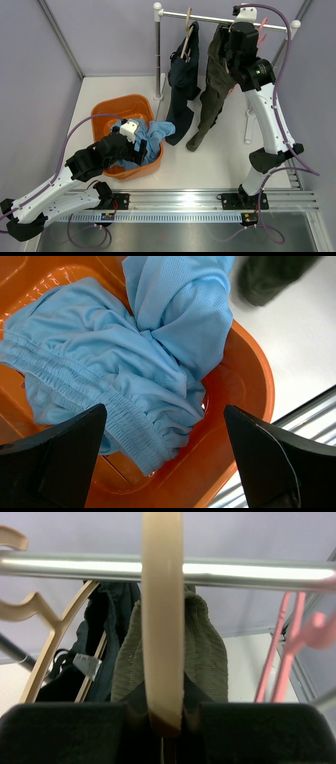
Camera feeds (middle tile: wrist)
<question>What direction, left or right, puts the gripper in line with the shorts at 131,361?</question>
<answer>Going by the photo, left.</answer>
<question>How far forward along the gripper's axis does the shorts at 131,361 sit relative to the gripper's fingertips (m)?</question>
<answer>Looks like 0.095 m.</answer>
